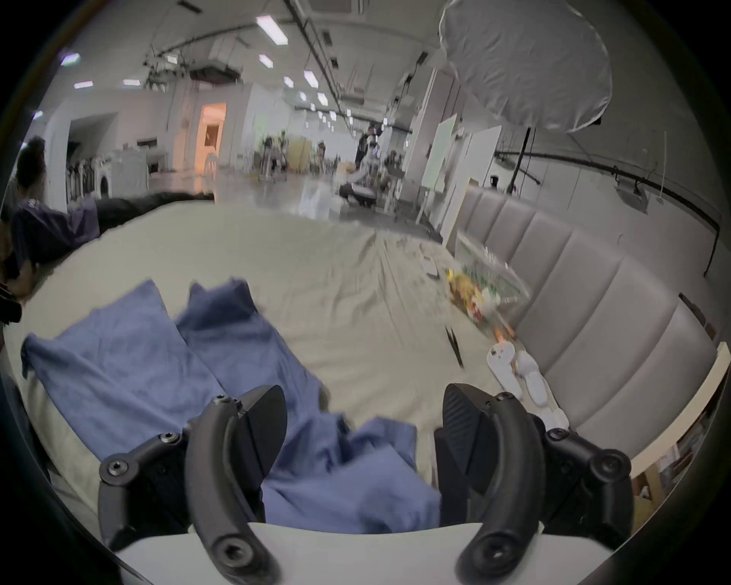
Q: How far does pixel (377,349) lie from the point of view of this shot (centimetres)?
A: 37.9 cm, roughly.
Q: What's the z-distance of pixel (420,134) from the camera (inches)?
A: I'd estimate 173.6 in.
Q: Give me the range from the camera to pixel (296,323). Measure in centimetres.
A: Depth: 37.9 cm.
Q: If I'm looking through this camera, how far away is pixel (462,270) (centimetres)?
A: Approximately 51.9 cm.
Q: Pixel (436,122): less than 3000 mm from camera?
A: no
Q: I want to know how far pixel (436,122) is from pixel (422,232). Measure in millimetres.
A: About 3593 mm.
